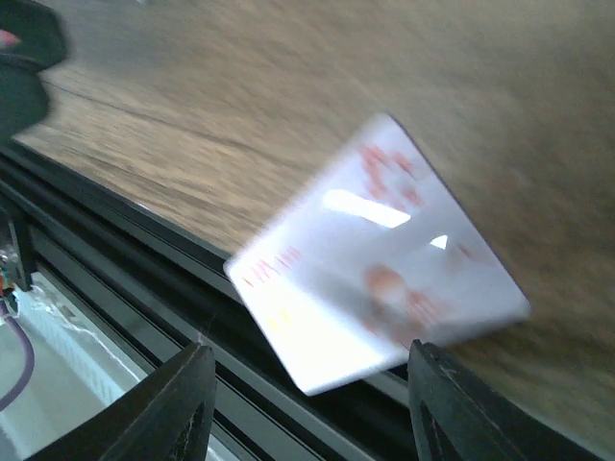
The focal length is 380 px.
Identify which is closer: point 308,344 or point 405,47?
point 405,47

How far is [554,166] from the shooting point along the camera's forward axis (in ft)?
0.236

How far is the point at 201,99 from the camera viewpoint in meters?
0.126

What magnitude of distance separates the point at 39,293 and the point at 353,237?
288mm

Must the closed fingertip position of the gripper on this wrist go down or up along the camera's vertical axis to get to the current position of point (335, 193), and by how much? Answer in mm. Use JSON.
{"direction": "up", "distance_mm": 45}

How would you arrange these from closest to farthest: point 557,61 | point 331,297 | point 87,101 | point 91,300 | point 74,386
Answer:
point 557,61
point 331,297
point 87,101
point 91,300
point 74,386

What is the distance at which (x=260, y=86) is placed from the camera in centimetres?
11.0

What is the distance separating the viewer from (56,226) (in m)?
0.237

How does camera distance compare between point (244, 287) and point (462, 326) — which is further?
point (244, 287)

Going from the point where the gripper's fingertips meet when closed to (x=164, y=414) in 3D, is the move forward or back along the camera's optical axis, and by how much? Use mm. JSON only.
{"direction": "back", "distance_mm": 27}

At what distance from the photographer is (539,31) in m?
0.068

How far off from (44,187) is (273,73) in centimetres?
21.6

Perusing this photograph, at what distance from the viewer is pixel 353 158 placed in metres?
0.098

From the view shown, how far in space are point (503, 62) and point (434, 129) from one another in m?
0.018

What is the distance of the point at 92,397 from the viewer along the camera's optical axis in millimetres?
284

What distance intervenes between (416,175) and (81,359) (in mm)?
288

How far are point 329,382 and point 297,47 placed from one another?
0.104 metres

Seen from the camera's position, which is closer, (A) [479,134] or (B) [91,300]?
(A) [479,134]

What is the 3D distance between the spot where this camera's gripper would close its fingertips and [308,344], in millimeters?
32

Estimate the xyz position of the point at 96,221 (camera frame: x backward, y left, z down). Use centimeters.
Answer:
(-21.1, 11.9, -0.5)

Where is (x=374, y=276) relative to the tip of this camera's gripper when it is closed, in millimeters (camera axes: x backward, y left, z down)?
(-9, -17, -22)

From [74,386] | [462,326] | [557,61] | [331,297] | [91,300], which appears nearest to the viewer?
[557,61]

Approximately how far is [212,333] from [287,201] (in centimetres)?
8.0

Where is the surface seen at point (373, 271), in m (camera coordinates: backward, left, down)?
(-0.104, -0.019, 0.011)

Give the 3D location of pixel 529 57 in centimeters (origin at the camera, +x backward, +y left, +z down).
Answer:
(-6.9, -4.2, -3.2)

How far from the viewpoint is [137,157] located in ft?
0.527

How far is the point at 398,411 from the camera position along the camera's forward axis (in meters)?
0.121
